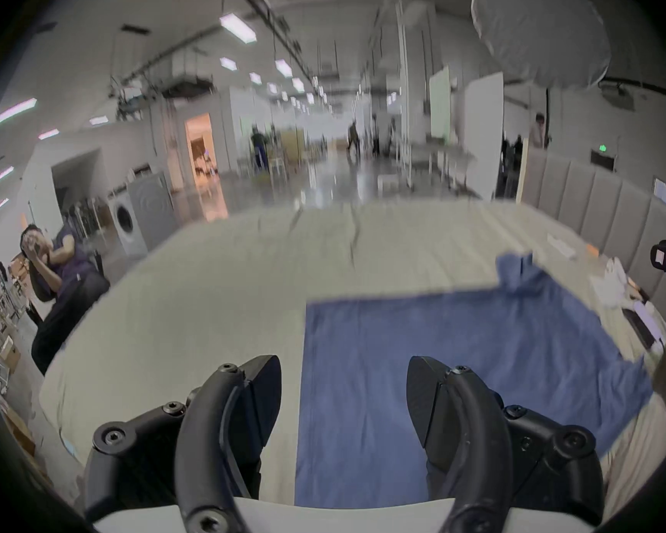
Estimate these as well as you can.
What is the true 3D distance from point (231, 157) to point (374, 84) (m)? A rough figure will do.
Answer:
Best guess: 5.1 m.
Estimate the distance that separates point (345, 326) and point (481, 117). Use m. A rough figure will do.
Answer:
It's about 3.5 m.
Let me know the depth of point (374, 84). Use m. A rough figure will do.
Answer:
It's 5.3 m away.
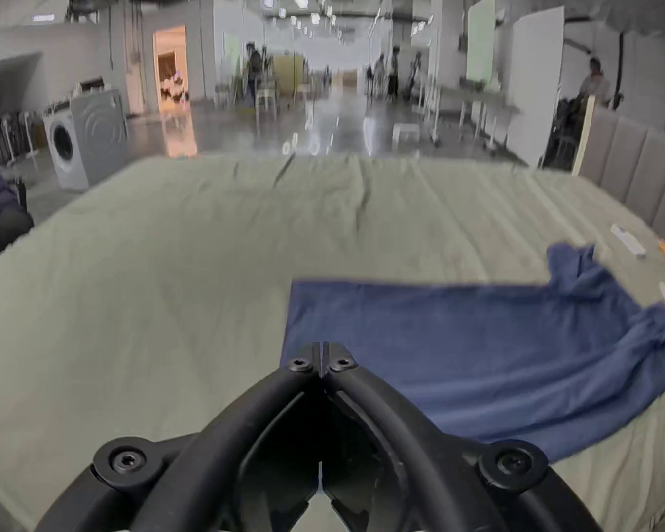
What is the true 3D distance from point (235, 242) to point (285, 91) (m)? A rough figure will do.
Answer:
Best guess: 6.7 m.
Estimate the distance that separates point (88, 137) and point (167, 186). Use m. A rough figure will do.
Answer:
It's about 1.8 m.
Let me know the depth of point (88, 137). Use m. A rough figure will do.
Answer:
It's 1.5 m away.
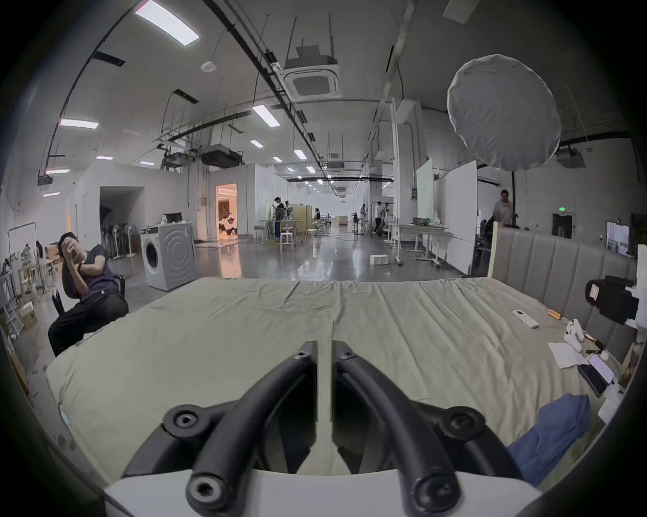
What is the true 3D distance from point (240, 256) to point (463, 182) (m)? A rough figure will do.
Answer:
Best guess: 4.8 m.
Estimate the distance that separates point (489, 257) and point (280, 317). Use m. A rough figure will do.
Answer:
It's about 3.8 m.
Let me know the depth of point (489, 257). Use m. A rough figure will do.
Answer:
It's 2.6 m away.
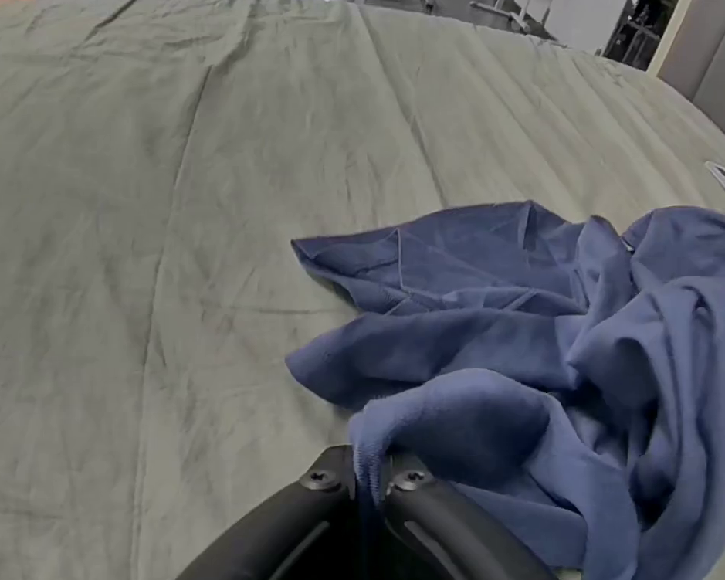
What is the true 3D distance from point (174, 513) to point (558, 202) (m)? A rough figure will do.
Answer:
Best guess: 0.4 m.
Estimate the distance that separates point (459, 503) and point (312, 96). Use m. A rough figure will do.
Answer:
It's about 0.4 m.
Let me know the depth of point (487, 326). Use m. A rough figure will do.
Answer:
It's 0.2 m away.
